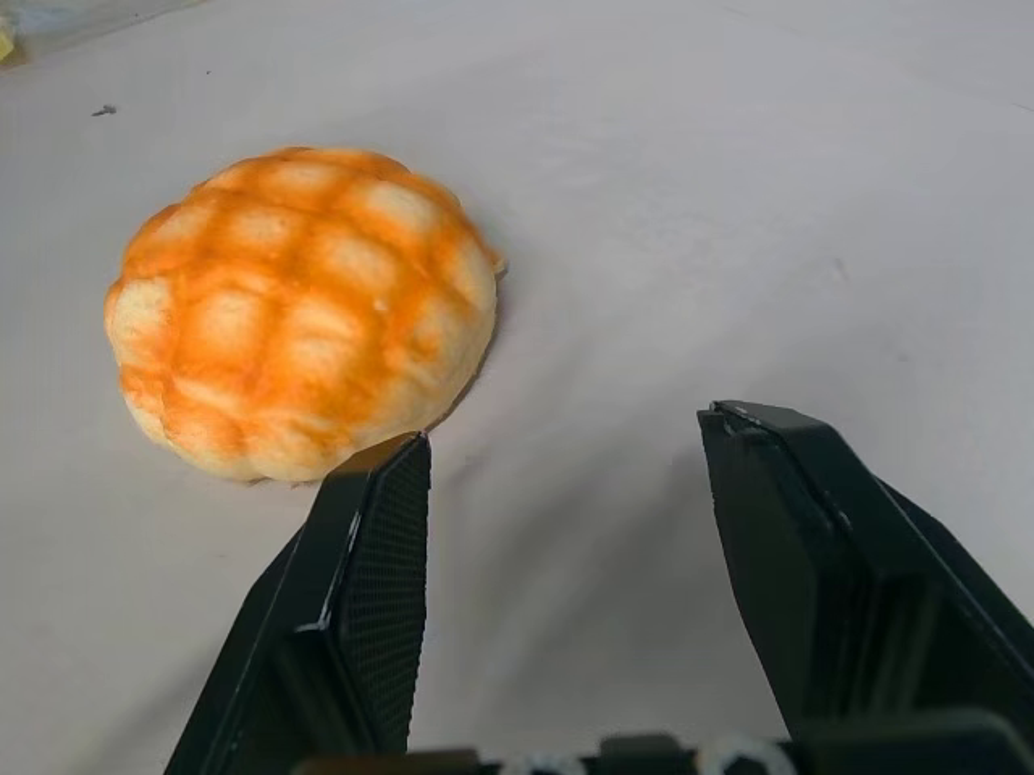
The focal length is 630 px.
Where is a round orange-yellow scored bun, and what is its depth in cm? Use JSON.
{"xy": [299, 314], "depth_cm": 12.8}
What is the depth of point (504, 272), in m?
0.17
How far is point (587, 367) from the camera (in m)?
0.15
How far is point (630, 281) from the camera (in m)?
0.17
